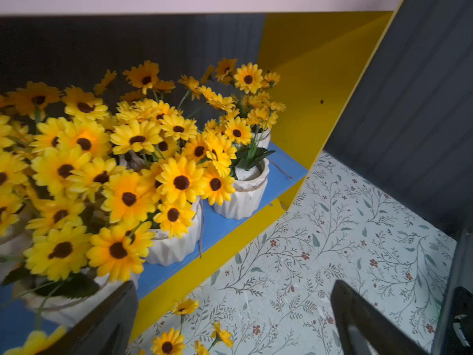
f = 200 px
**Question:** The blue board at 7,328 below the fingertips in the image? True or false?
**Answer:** True.

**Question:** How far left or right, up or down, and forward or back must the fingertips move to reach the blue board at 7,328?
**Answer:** 227 millimeters left, 129 millimeters down, 52 millimeters forward.

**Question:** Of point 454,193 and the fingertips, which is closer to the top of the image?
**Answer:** Point 454,193.

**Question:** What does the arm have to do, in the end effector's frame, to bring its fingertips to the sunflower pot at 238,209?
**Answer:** 7 millimeters right, 85 millimeters down, 181 millimeters forward.

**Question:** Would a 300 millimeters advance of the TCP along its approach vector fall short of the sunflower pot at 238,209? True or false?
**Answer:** False.

